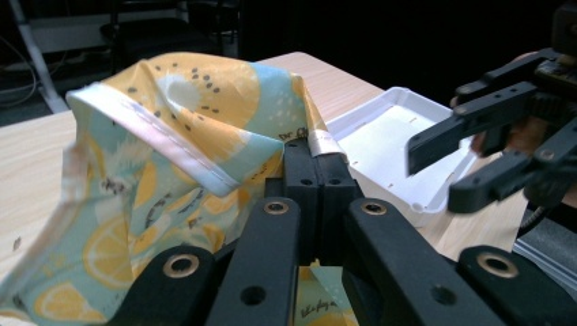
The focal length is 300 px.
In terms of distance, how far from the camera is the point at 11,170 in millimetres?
357

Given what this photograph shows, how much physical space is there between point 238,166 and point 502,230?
17.57 inches

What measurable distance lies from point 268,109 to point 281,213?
0.06 m

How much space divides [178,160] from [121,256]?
0.05m

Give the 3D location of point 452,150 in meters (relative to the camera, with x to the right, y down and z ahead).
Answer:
(0.103, -0.008, 0.186)

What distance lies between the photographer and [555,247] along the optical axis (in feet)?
4.19

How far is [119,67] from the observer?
4.024 feet

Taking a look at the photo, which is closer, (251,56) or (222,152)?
(222,152)

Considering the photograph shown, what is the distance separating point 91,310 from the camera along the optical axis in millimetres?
108

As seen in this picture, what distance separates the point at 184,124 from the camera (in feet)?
0.33

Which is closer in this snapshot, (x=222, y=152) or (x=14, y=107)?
(x=222, y=152)

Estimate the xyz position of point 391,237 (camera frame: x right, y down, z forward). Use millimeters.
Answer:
(22, 16, 63)

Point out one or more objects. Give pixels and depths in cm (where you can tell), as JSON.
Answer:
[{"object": "white hem", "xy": [153, 139], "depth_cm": 9.4}, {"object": "cloth", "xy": [136, 177]}]

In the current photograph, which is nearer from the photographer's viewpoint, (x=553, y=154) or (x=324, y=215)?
(x=324, y=215)

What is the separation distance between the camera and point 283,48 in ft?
4.96

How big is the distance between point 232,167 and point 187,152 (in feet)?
0.06

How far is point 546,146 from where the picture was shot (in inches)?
5.85

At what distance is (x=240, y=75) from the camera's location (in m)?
0.11
